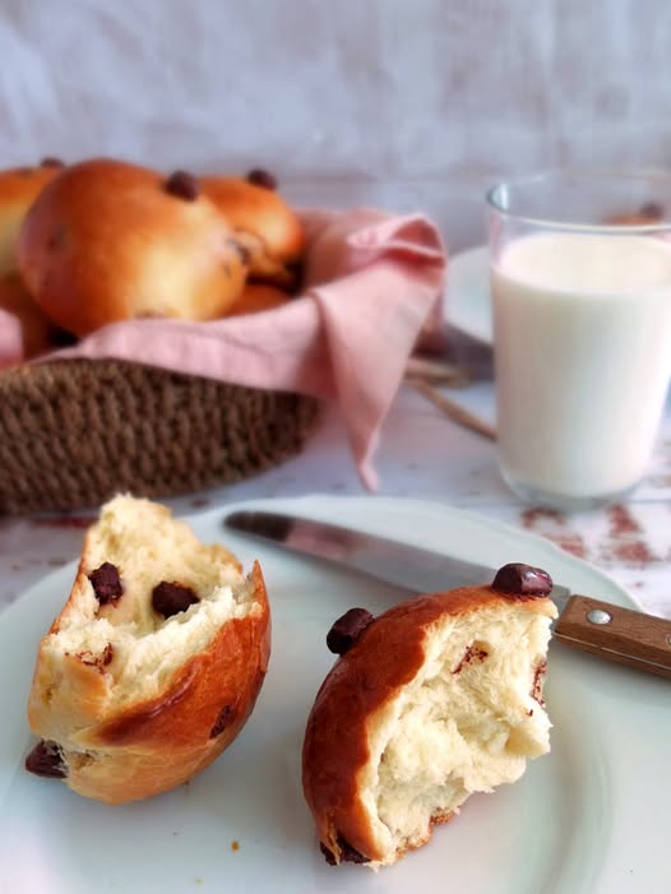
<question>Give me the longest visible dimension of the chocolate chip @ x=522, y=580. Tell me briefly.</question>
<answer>A ruler laid along the chocolate chip @ x=522, y=580 would read about 1.5 cm.</answer>
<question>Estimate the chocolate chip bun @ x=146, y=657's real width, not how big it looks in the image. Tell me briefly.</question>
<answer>The width across the chocolate chip bun @ x=146, y=657 works out to 5.6 cm.</answer>
